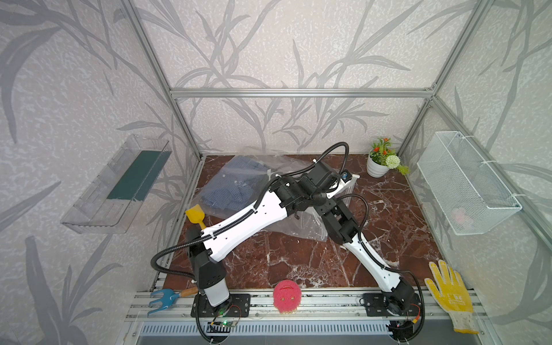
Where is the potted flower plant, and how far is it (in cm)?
(381, 158), 102.6 cm
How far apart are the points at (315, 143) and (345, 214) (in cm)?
59.9
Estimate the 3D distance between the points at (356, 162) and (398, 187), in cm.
25.3
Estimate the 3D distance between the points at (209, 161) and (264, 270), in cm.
68.6
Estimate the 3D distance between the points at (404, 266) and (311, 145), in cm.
73.6
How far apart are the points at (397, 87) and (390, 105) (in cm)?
9.3
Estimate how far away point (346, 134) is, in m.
1.17
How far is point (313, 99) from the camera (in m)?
1.01
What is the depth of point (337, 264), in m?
0.84
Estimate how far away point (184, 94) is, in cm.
95.0
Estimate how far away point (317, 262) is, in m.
0.85
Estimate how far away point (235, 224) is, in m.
0.44
